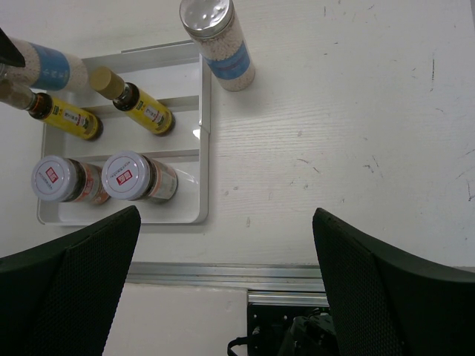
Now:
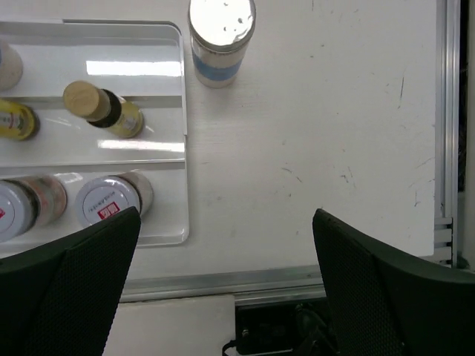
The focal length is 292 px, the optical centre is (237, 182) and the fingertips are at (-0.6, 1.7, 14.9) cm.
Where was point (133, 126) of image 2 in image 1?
[159, 119]
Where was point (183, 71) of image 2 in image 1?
[201, 75]
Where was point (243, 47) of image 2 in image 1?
[228, 34]
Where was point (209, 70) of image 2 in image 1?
[214, 66]
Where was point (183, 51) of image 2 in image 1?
[201, 59]
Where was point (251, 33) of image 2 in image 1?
[231, 16]
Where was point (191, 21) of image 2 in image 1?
[182, 20]
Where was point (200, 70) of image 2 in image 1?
[213, 71]
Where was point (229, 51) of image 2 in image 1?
[214, 35]
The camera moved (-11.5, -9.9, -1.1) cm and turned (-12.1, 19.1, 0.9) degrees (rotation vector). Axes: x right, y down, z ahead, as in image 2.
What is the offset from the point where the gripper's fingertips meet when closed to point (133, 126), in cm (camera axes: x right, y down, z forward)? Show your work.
Same point in image 1: (159, 119)
Lens distortion: small
With the camera's turn undone = (159, 119) rotated by (12.1, -19.1, -0.9) degrees = (25, 34)
Disparity in x = 25 − 133 = -108 px
Pixels from centre = 25 − 237 = -212 px
Depth = (focal length × move right − pixels from centre × move ahead) / disparity = (292 × (-11.5) − (-212) × (-1.1)) / (-108) = (-3358 − 233.2) / (-108) = -3591.2 / (-108) = 33.3 cm
Right of the camera = (x − centre x) × depth / focal length = (133 − 237) × 33.3 / 292 = -11.9 cm
Down from the camera = (y − centre y) × depth / focal length = (126 − 182) × 33.3 / 292 = -6.4 cm
From the fingertips = (right, down, depth) − fingertips = (-11.9, -6.4, 33.3) − (-0.6, 1.7, 14.9) = (-11.3, -8.1, 18.4) cm
Between the fingers? no
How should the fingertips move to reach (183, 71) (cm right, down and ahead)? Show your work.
Same point in image 1: (201, 75)
Lens distortion: small
With the camera's turn undone = (201, 75) rotated by (12.1, -19.1, -0.9) degrees = (79, -19)
Disparity in x = 79 − 183 = -104 px
Pixels from centre = 79 − 237 = -158 px
Depth = (focal length × move right − pixels from centre × move ahead) / disparity = (292 × (-11.5) − (-158) × (-1.1)) / (-104) = (-3358 − 173.8) / (-104) = -3531.8 / (-104) = 34.0 cm
Right of the camera = (x − centre x) × depth / focal length = (183 − 237) × 34.0 / 292 = -6.3 cm
Down from the camera = (y − centre y) × depth / focal length = (71 − 182) × 34.0 / 292 = -12.9 cm
From the fingertips = (right, down, depth) − fingertips = (-6.3, -12.9, 34.0) − (-0.6, 1.7, 14.9) = (-5.7, -14.6, 19.1) cm
Between the fingers? no
